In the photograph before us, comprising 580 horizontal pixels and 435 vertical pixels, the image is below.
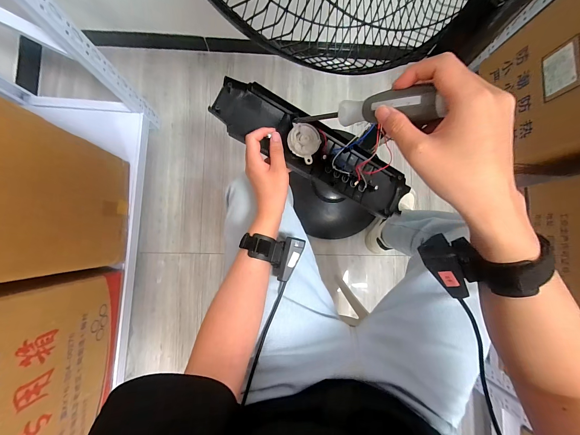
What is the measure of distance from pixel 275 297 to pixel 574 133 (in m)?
0.92

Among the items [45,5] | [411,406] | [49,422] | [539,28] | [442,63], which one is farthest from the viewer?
[539,28]

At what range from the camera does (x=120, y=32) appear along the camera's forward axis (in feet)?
2.96

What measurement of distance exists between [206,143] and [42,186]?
543mm

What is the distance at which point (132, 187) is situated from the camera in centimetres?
85.8

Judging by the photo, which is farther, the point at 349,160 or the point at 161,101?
the point at 161,101

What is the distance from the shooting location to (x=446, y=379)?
42.6cm

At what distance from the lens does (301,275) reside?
0.46m

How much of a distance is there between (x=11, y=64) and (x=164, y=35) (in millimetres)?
507

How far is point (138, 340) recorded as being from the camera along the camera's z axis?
942 mm

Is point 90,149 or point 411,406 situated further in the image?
point 90,149

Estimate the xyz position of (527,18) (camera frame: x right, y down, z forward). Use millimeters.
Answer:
(788, -662, 881)

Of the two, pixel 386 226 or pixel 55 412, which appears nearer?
pixel 55 412

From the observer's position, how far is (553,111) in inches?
29.34

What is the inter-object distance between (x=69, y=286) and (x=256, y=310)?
1.600 feet

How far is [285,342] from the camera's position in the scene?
412 mm

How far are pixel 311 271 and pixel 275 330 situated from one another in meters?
0.12

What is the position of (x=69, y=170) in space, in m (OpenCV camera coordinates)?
(-0.506, -0.108, 0.609)

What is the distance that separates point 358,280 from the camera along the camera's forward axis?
1004 mm

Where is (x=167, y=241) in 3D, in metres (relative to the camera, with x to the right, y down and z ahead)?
(-0.462, 0.092, 1.003)

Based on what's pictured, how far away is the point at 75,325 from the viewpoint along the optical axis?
623 mm

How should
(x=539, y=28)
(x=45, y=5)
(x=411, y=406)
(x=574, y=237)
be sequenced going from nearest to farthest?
(x=411, y=406), (x=45, y=5), (x=574, y=237), (x=539, y=28)

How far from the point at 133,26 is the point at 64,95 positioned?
15.51 inches
